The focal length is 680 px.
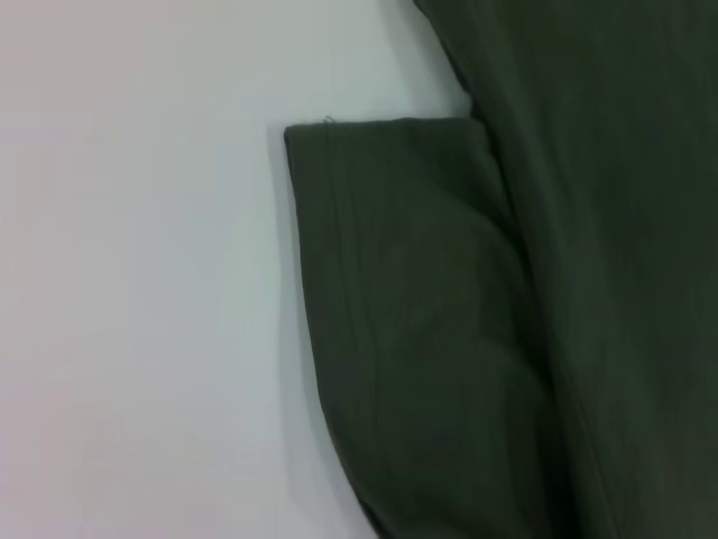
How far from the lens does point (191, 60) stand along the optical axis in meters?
0.23

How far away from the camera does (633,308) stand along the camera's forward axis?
0.23m

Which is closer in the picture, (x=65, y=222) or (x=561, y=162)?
(x=65, y=222)

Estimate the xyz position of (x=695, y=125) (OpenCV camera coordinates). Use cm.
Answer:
(13.1, -5.7, 26.4)

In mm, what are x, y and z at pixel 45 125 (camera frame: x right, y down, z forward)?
(-92, -45, 208)

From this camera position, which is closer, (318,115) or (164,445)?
(164,445)

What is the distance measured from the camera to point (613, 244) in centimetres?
23.8

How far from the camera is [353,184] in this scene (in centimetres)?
22.4

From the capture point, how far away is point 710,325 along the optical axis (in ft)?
0.78

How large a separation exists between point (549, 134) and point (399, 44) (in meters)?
0.06

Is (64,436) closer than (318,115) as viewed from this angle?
Yes

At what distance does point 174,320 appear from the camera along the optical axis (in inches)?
7.79

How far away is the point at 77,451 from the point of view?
181mm

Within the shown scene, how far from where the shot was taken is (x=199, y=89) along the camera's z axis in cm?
22.5

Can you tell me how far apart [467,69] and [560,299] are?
9.0 cm

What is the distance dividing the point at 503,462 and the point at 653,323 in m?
0.07

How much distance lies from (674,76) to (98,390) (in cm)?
23.9

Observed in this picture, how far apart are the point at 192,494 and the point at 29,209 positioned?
0.09 metres

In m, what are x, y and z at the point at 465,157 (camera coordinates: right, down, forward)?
(0.039, -0.040, 0.234)

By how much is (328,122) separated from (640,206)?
116mm

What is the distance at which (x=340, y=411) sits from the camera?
20.0cm
